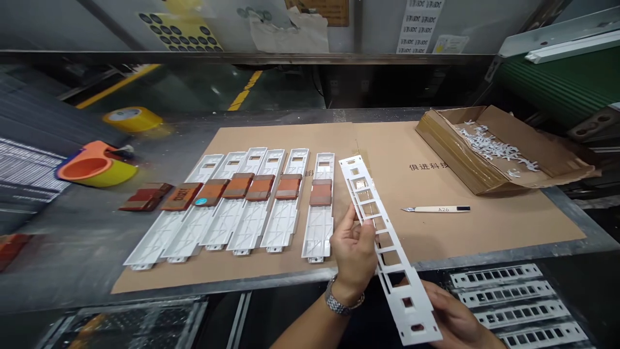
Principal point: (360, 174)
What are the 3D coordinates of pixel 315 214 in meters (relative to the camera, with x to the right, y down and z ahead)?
(-0.097, 0.114, 0.333)

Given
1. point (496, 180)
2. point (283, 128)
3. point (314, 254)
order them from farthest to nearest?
point (283, 128), point (496, 180), point (314, 254)

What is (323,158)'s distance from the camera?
0.432 meters

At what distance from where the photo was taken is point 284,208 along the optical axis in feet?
1.119

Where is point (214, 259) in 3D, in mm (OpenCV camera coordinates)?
(-270, 210, 285)

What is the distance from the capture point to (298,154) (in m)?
0.444

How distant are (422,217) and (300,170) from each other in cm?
33.5

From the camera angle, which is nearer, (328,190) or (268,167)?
(328,190)

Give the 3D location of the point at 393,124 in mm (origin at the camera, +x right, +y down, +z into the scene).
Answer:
(119, -232, 544)

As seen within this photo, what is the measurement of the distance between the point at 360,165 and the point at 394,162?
0.645 feet

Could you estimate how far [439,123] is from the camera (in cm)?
43.7

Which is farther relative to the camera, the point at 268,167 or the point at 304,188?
the point at 268,167

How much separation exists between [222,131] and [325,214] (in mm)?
508

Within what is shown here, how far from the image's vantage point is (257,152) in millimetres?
444

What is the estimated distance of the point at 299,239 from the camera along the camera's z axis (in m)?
0.307

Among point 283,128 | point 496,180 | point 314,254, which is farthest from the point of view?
point 283,128

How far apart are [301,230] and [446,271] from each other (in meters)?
0.543

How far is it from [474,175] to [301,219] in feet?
1.383

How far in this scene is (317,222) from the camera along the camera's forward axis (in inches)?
12.72

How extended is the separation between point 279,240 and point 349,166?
0.777 ft

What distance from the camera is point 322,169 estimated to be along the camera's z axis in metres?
0.410

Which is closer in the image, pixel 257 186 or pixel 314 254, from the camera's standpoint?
pixel 314 254

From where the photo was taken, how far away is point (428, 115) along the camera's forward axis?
18.33 inches
